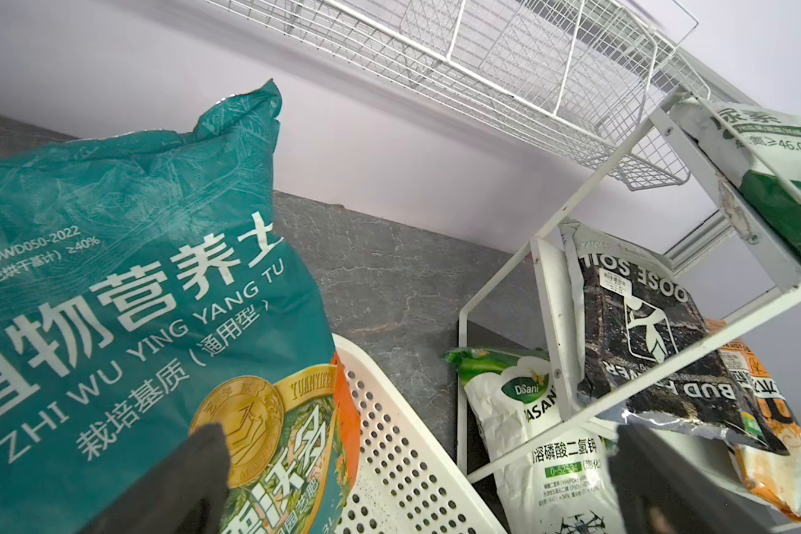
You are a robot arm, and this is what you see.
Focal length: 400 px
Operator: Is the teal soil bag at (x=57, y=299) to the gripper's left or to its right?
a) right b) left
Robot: b)
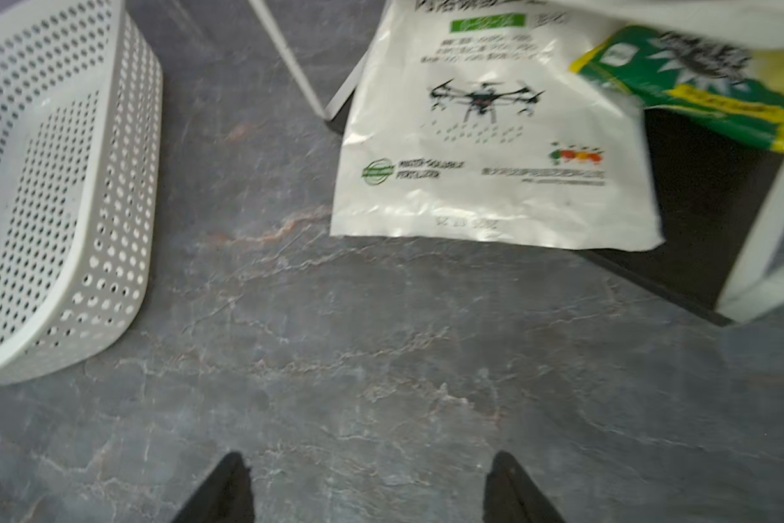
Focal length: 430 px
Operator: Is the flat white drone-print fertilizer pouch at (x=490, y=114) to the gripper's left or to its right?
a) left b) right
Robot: b)
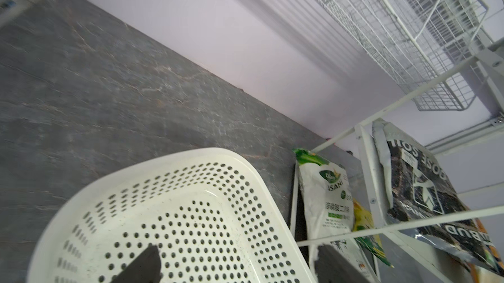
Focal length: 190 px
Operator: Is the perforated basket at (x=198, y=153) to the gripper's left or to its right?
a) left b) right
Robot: a)
